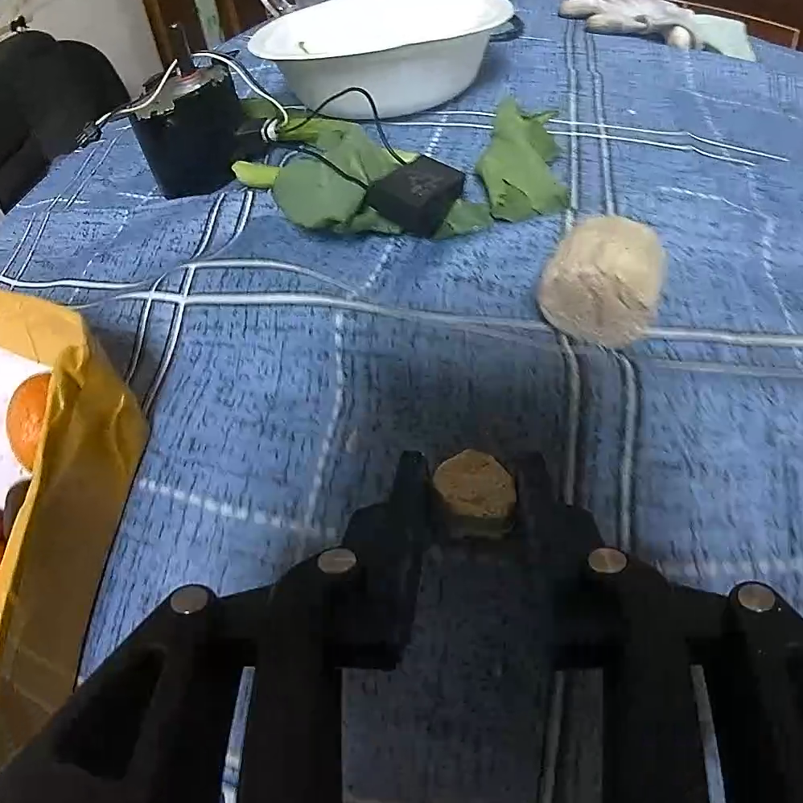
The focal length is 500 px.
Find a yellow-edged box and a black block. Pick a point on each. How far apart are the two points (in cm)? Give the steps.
Yellow-edged box: at (66, 438), depth ≈ 9.7 cm
Black block: at (416, 192), depth ≈ 17.3 cm
Difference in the image plane ≈ 11.8 cm
Depth difference = 17.3 - 9.7 = 7.6 cm
Total distance = √(difference in the image plane² + depth difference²) = √(11.8² + 7.6²) = 14.0 cm
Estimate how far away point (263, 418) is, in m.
0.141
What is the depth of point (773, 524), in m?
0.113
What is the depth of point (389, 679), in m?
0.096
